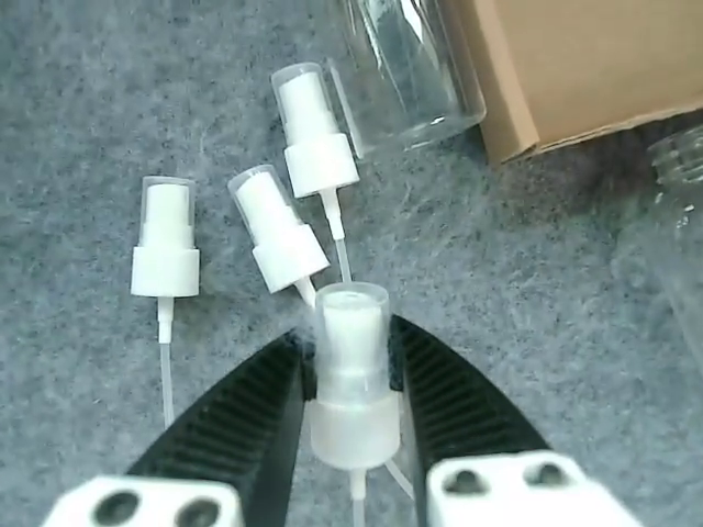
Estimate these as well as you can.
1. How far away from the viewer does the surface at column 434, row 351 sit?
11.7 cm.
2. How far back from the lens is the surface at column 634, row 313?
17.6 cm.
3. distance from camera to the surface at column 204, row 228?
18.4 cm.
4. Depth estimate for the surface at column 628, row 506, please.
18.3 cm.
